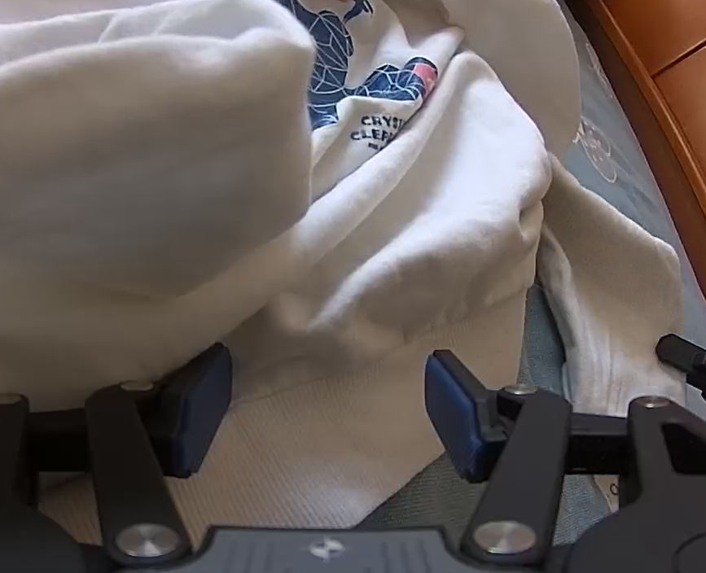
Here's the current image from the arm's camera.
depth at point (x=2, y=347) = 9.1 cm
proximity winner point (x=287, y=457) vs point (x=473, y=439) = Point (x=473, y=439)
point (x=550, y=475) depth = 7.6 cm
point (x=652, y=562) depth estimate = 5.7 cm
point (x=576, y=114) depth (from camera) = 36.8 cm
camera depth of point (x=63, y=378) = 9.9 cm
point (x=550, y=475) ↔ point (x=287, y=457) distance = 10.3 cm
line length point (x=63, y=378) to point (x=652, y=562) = 9.6 cm
